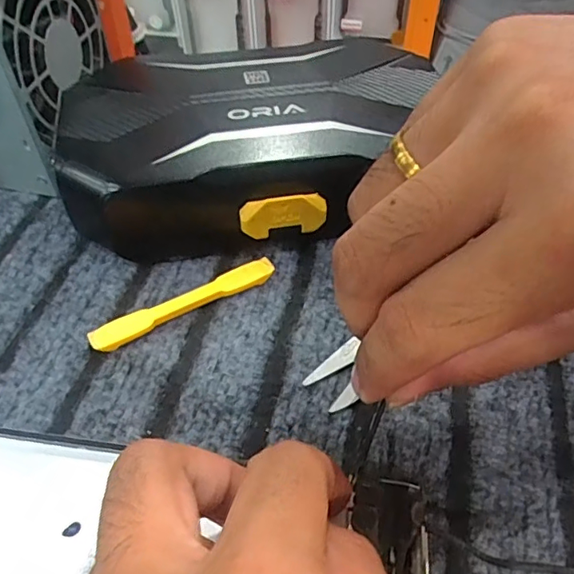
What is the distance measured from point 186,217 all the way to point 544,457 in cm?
17.3

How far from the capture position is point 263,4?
0.716m

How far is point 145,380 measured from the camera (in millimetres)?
205

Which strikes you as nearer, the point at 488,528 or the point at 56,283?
the point at 488,528

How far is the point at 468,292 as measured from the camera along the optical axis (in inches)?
4.53

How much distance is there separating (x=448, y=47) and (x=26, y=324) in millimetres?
651

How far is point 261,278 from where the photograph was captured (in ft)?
0.760

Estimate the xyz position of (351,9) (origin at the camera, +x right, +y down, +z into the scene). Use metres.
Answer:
(0.085, -0.364, 0.700)

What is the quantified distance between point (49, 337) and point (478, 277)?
0.174 m

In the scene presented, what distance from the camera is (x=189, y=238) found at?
244mm

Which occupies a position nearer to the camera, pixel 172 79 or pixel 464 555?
pixel 464 555

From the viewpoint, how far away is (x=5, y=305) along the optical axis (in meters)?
0.228

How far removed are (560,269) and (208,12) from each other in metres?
0.756

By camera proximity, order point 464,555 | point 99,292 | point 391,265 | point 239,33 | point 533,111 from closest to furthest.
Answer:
point 533,111
point 391,265
point 464,555
point 99,292
point 239,33

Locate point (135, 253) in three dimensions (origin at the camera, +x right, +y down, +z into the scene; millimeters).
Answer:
(-68, -15, 240)

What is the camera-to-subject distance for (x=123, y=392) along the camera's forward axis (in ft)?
0.662

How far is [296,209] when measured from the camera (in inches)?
8.87

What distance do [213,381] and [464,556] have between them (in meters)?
0.103

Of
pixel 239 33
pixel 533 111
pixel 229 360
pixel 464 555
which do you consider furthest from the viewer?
pixel 239 33

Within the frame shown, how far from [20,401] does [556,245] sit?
18.7 centimetres

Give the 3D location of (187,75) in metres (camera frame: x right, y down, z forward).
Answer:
(-0.048, -0.102, 0.257)

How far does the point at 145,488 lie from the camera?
0.388ft

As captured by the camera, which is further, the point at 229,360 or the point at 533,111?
the point at 229,360
